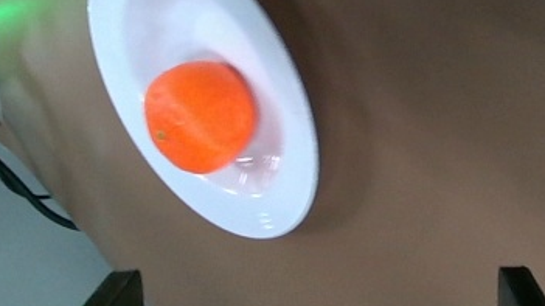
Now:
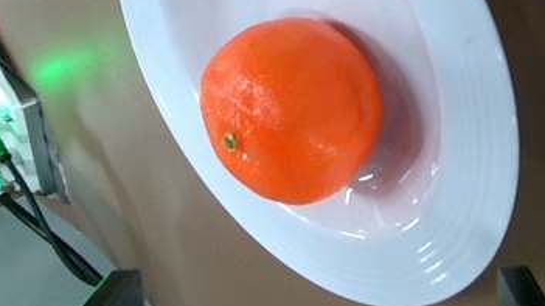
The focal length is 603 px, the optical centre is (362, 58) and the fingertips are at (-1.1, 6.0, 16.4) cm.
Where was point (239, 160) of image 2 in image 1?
[165, 145]
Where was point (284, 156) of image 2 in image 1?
[195, 149]
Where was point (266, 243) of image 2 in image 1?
[174, 188]
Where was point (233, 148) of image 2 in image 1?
[163, 139]
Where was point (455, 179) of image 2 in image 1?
[288, 172]
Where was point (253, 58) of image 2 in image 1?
[182, 91]
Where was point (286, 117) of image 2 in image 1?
[199, 129]
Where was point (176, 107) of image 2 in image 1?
[120, 92]
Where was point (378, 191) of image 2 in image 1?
[247, 166]
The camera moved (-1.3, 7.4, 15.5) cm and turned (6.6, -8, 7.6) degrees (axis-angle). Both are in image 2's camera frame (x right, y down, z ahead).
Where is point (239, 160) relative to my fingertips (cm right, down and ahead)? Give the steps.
Same point in image 1: (165, 145)
Lens distortion: small
With the camera's turn undone = (165, 145) rotated by (-6.6, 8, -7.6) degrees = (268, 233)
Disparity in y = 233 − 160 = 73 px
Pixels from centre = 233 − 58 = 175 px
Depth = (focal length × move down − pixels from centre × move ahead) ÷ disparity = (603 × 7.4 − 175 × 15.5) ÷ 73 = (4462.2 − 2712.5) ÷ 73 = 1749.7 ÷ 73 = 24.0 cm
Right of the camera = (x − centre x) × depth ÷ focal length = (239 − 362) × 24.0 ÷ 603 = -4.9 cm
Down from the camera = (y − centre y) × depth ÷ focal length = (160 − 58) × 24.0 ÷ 603 = 4.1 cm
Offset = (right, down, depth) − fingertips = (-4.9, 4.1, 24.0) − (-1.1, 6.0, 16.4) = (-3.8, -1.9, 7.6) cm
Would closing now pinch that exact spot? no
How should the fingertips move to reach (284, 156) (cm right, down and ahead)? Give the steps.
Same point in image 1: (195, 149)
Lens distortion: small
With the camera's turn undone = (195, 149) rotated by (-6.6, 8, -7.6) degrees = (297, 234)
Disparity in y = 234 − 156 = 78 px
Pixels from centre = 234 − 58 = 176 px
Depth = (focal length × move down − pixels from centre × move ahead) ÷ disparity = (603 × 7.4 − 176 × 15.5) ÷ 78 = (4462.2 − 2728) ÷ 78 = 1734.2 ÷ 78 = 22.2 cm
Right of the camera = (x − centre x) × depth ÷ focal length = (284 − 362) × 22.2 ÷ 603 = -2.9 cm
Down from the camera = (y − centre y) × depth ÷ focal length = (156 − 58) × 22.2 ÷ 603 = 3.6 cm
Offset = (right, down, depth) − fingertips = (-2.9, 3.6, 22.2) − (-1.1, 6.0, 16.4) = (-1.8, -2.4, 5.8) cm
Would closing now pinch that exact spot? no
